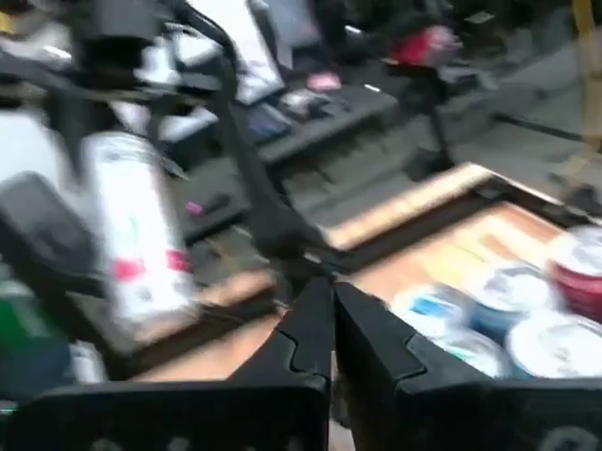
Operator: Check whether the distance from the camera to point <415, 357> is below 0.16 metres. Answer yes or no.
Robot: Yes
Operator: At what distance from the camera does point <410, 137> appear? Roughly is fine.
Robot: 3.4 metres
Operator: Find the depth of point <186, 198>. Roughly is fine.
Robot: 1.2 metres
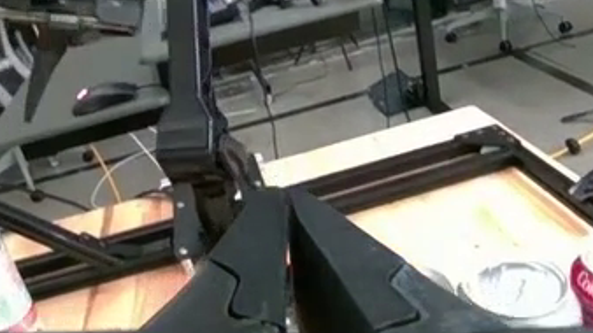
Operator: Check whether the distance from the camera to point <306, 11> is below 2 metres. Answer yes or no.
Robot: Yes
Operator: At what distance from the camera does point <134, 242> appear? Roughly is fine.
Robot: 0.7 metres
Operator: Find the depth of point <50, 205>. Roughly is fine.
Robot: 2.7 metres
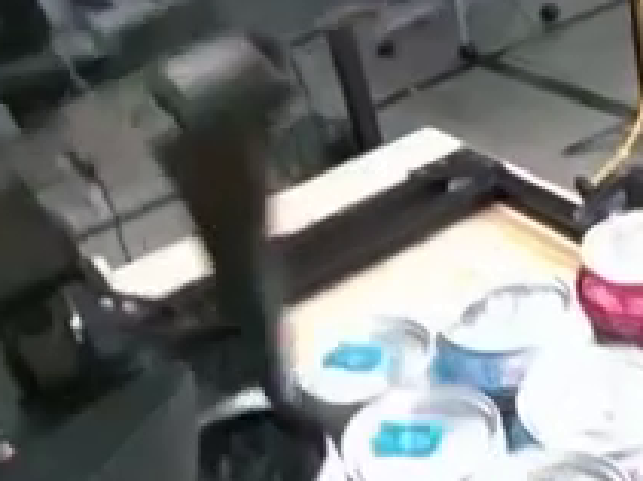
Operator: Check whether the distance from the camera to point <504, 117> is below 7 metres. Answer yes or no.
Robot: Yes
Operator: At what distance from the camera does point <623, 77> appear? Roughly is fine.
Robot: 3.0 metres
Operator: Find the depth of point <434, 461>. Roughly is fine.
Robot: 0.3 metres
